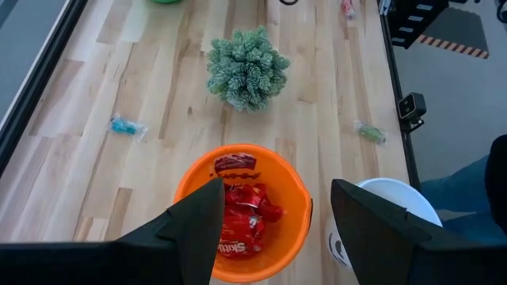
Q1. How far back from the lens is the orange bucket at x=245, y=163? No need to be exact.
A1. 15 inches

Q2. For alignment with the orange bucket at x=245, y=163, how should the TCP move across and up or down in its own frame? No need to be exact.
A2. Left: 1 inch, down: 4 inches

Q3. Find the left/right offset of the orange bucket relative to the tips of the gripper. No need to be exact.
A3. Left: 1 inch

